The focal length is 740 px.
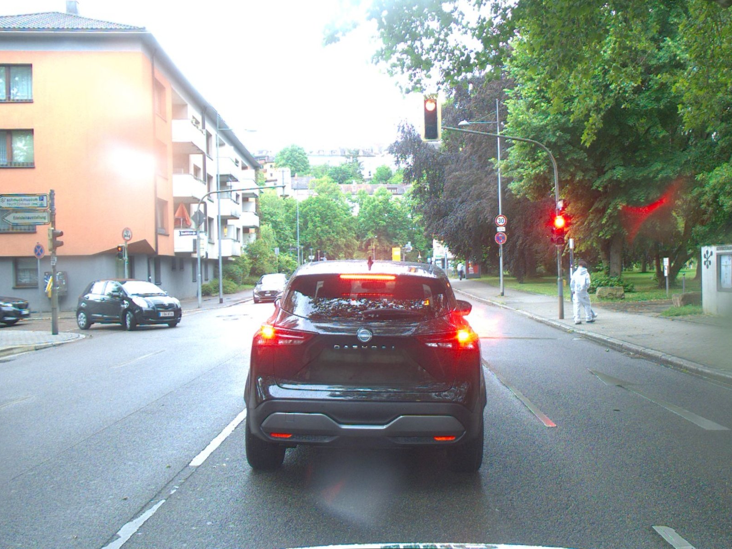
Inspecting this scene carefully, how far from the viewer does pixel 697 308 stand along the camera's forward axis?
20.6m

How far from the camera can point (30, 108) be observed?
3368 cm

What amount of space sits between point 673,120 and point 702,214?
4155 mm

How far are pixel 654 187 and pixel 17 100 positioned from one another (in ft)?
94.3

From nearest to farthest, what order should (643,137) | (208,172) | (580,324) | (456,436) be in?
(456,436) → (580,324) → (643,137) → (208,172)

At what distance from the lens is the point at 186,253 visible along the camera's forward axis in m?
42.3

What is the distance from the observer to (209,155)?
5098 centimetres

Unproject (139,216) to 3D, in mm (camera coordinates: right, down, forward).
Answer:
(-10212, -2513, 33879)

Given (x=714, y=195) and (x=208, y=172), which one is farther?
(x=208, y=172)

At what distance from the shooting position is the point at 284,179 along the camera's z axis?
3549 cm

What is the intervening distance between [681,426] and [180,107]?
4033cm

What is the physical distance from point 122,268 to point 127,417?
2858cm

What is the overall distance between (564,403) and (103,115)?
29919 mm

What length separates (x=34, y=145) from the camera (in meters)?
33.9

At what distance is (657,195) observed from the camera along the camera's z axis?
31.4m

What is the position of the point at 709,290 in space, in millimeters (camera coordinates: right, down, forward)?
(9621, 421, 20285)

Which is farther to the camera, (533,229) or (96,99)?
(533,229)

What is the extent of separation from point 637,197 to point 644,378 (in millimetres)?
23311

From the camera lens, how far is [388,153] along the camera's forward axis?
64053 millimetres

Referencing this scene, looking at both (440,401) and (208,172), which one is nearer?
(440,401)

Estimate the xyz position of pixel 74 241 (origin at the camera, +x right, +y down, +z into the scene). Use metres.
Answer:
(-13.06, -1.42, 33.79)

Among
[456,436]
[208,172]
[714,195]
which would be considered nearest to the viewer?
[456,436]

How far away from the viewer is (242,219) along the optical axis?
6507 centimetres
